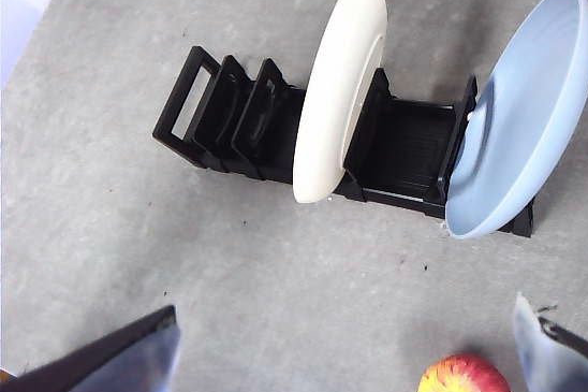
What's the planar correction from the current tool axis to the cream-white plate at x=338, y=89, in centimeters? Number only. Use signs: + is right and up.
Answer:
-0.9, 3.9
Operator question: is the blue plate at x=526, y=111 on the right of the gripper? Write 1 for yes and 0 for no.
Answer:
1
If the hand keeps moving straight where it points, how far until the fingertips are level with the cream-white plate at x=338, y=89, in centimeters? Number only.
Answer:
23.9
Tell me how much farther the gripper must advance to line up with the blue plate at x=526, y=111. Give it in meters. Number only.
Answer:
0.287
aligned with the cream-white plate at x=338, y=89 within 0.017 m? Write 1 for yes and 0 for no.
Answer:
0
